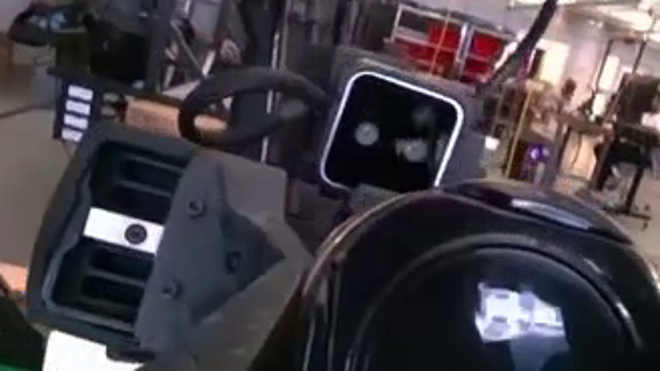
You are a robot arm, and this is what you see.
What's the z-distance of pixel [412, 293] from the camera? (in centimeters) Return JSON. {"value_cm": 7.8}
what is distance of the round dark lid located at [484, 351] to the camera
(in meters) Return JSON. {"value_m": 0.077}
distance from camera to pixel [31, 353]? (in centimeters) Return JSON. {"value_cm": 62.6}
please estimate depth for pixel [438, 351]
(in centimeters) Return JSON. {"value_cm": 7.7}
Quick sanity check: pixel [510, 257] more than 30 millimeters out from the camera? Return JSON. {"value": true}
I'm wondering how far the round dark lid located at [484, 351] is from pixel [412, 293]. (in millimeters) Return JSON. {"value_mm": 11}
